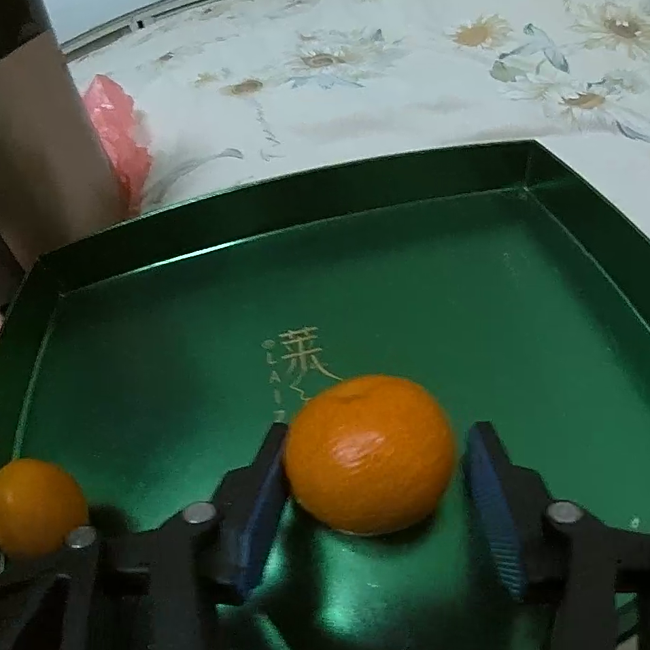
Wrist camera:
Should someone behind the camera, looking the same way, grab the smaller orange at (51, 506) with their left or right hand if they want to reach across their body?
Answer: Right
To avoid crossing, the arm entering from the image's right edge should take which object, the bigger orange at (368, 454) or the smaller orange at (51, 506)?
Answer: The bigger orange
